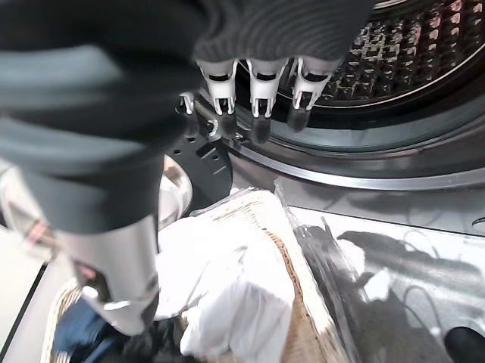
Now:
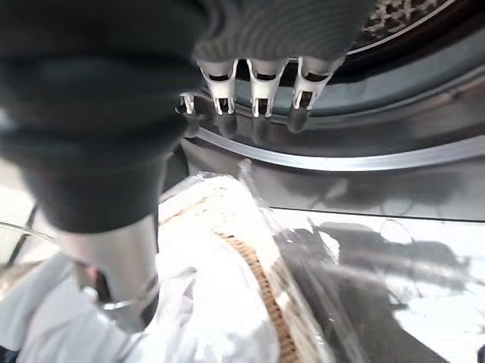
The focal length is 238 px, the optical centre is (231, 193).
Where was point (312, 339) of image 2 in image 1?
[317, 307]
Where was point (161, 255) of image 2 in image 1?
[216, 250]
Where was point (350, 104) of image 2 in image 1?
[358, 147]
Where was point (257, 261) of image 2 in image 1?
[283, 258]
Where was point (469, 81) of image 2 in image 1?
[444, 141]
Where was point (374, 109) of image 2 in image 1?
[376, 152]
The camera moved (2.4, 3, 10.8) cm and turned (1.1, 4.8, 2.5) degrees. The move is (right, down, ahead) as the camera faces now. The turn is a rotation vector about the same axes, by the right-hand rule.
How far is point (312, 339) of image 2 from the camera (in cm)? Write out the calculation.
In image 1: (317, 307)
Lens distortion: small
Without the rotation = (317, 307) rotated by (-1.1, -4.8, -2.5) degrees = (301, 306)
Disparity in y = 306 - 339 = -33 px
Pixels from centre = 306 - 193 = 113 px
Depth = (focal length × move down - pixels from centre × move ahead) / disparity = (238 × 3 - 113 × 10.8) / (-33) = (714 - 1220.4) / (-33) = -506.4 / (-33) = 15.3 cm
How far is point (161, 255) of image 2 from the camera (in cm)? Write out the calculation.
In image 1: (216, 250)
Lens distortion: small
Without the rotation = (216, 250) rotated by (-1.1, -4.8, -2.5) degrees = (198, 256)
Disparity in x = 198 - 161 = 37 px
Pixels from centre = 198 - 231 = -33 px
Depth = (focal length × move right - pixels from centre × move ahead) / disparity = (238 × 2.4 - (-33) × 10.8) / 37 = (571.2 - (-356.4)) / 37 = 927.6 / 37 = 25.1 cm
